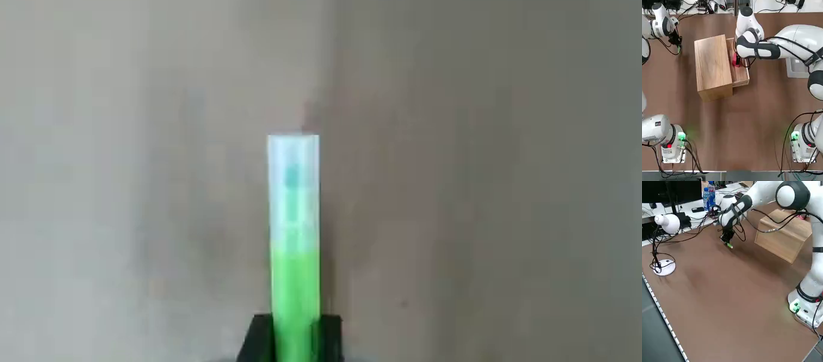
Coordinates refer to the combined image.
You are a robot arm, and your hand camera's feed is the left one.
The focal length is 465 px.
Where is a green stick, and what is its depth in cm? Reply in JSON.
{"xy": [294, 255], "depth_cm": 14.7}
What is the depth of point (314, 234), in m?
0.150
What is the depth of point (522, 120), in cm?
18.7
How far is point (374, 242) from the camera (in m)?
0.195
